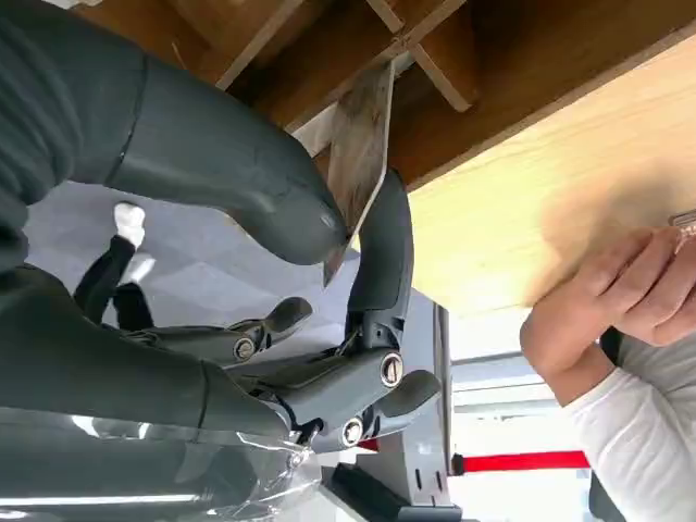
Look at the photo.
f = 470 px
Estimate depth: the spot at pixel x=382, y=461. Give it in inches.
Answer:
47.7 in
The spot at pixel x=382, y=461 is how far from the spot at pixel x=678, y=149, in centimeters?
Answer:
106.7 cm
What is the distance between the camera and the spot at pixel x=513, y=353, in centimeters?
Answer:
367.5 cm
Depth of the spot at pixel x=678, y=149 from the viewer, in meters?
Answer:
0.345 m
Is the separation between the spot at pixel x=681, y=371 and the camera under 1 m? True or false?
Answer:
true
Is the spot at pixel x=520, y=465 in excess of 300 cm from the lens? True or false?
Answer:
false
